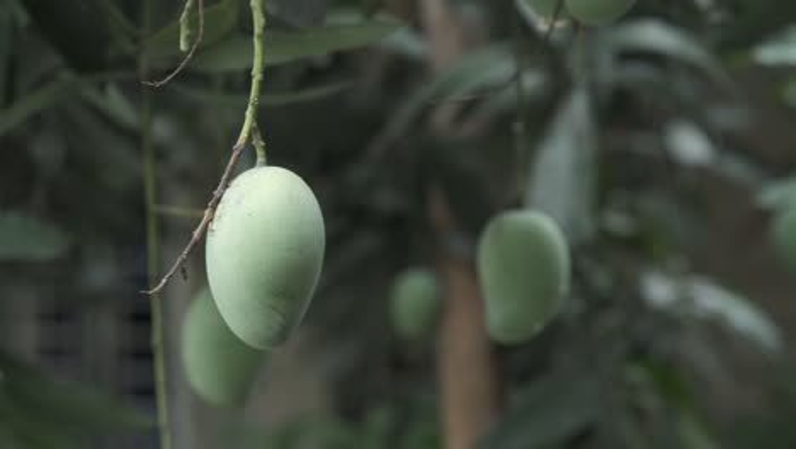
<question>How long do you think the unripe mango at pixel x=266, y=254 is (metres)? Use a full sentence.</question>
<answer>Based on the photo, the length of the unripe mango at pixel x=266, y=254 is estimated at 0.097 metres.</answer>
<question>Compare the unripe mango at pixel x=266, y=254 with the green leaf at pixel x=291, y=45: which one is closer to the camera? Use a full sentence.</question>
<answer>Of the green leaf at pixel x=291, y=45 and the unripe mango at pixel x=266, y=254, the one nearer the lens is the unripe mango.</answer>
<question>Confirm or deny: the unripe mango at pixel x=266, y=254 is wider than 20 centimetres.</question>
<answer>No</answer>
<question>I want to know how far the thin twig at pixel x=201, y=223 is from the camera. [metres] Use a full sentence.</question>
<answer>In camera coordinates, the thin twig at pixel x=201, y=223 has a depth of 0.973 metres.</answer>
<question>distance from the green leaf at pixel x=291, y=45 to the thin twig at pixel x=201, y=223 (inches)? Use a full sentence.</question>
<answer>The green leaf at pixel x=291, y=45 and the thin twig at pixel x=201, y=223 are 8.5 inches apart.</answer>
